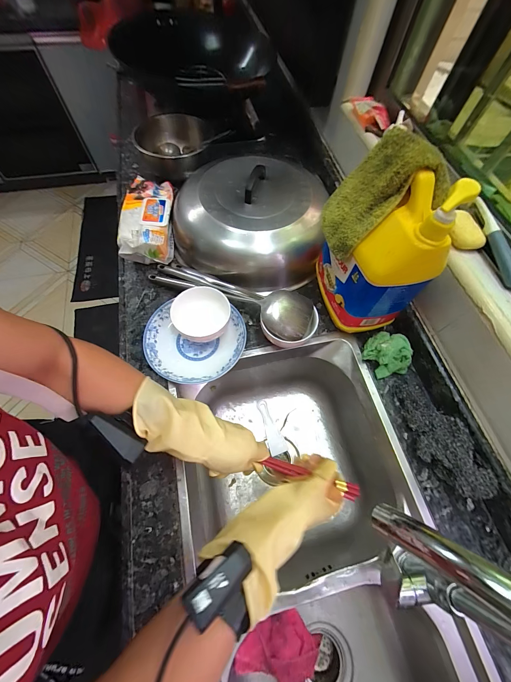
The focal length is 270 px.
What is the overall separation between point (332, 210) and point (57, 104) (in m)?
1.866

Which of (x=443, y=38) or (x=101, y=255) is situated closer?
(x=443, y=38)

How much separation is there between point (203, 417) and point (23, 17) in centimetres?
189.7

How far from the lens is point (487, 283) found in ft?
1.384

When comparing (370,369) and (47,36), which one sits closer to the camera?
(370,369)

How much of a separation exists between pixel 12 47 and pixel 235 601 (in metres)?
2.191

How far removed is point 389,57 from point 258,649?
124.6 cm

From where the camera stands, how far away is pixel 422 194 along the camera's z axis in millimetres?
355

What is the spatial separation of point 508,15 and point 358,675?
1140 millimetres

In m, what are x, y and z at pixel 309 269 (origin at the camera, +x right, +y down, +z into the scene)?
(0.126, -0.168, 0.623)

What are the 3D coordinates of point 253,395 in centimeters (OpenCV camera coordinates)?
(-0.6, 14.1, 68.9)

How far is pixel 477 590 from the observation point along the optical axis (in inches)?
6.26

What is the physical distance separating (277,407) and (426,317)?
1.308ft

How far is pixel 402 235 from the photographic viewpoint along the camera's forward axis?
368 mm

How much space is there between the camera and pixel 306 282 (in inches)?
24.70

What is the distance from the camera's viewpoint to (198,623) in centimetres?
23.5

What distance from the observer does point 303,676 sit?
0.461m

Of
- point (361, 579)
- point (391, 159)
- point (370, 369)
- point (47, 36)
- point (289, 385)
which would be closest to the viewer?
point (391, 159)

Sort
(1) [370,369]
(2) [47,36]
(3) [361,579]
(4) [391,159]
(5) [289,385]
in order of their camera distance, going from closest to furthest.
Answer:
(4) [391,159]
(3) [361,579]
(1) [370,369]
(5) [289,385]
(2) [47,36]

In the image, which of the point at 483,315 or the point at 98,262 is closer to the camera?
the point at 483,315

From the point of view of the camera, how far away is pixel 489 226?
1.406 feet

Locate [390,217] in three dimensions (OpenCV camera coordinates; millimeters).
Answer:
(195, -178, 383)

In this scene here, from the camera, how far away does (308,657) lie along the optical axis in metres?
0.482
